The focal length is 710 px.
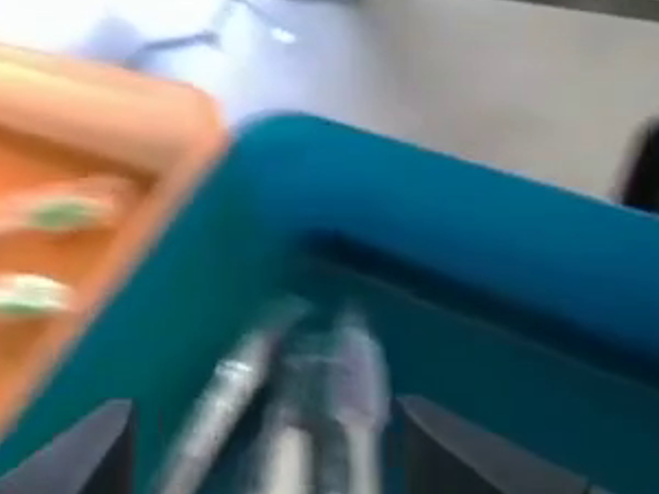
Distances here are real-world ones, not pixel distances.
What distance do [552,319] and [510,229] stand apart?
38 mm

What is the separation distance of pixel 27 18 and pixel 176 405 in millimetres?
2022

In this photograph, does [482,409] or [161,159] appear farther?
[161,159]

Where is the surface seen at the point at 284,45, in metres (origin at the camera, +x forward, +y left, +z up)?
(1.714, 0.113, 0.472)

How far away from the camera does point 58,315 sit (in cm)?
26.2

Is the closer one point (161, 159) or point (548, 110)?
point (161, 159)

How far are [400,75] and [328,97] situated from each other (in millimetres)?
159

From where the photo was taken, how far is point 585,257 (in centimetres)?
21.1

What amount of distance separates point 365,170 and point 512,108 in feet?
4.40

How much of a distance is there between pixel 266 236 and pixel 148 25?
1749mm

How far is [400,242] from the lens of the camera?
244mm

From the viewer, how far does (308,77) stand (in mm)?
1633

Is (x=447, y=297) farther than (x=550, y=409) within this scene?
Yes

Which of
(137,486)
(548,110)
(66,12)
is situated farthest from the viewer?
(66,12)

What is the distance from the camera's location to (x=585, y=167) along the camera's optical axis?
139.5 centimetres

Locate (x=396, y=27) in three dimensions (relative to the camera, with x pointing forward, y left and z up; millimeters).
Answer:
(1696, -141, 493)

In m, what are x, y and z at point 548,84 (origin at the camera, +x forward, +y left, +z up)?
(1.534, -0.423, 0.319)

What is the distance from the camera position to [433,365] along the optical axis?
24.0 centimetres

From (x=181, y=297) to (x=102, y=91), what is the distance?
10.3cm

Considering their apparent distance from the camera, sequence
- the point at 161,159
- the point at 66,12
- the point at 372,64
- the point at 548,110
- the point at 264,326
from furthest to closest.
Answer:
the point at 66,12 > the point at 372,64 > the point at 548,110 > the point at 161,159 > the point at 264,326

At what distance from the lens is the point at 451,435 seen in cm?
9.1

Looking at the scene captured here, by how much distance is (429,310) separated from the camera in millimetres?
251

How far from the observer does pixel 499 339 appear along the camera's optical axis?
24.3 centimetres
